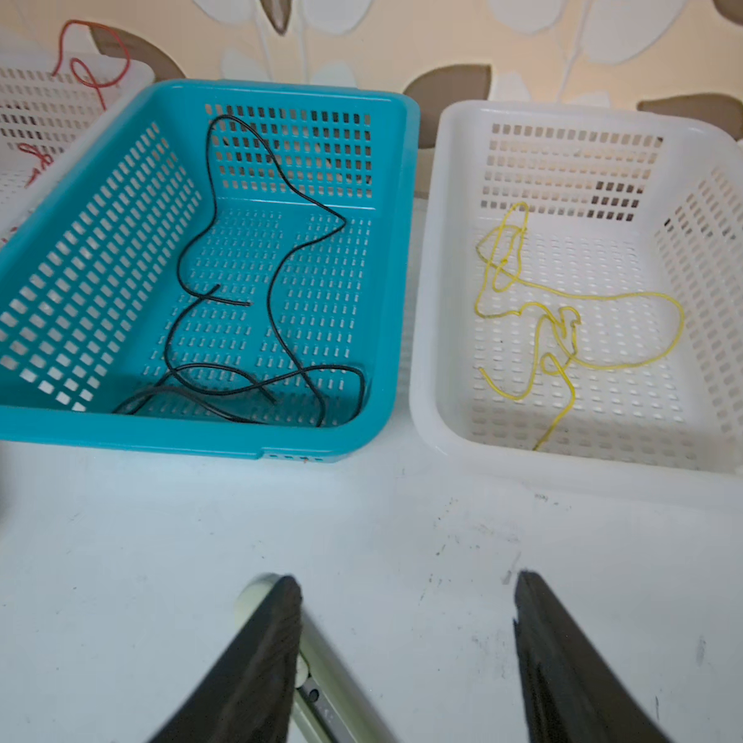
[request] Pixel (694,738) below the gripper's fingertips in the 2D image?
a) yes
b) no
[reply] a
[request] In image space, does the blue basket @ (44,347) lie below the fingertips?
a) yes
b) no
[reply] b
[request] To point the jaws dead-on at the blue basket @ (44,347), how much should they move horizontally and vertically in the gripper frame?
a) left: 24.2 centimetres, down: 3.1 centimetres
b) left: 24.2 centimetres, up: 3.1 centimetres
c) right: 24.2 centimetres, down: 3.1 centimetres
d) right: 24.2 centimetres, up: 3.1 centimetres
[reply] a
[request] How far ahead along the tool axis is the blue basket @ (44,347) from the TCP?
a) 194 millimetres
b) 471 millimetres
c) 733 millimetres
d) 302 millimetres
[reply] a
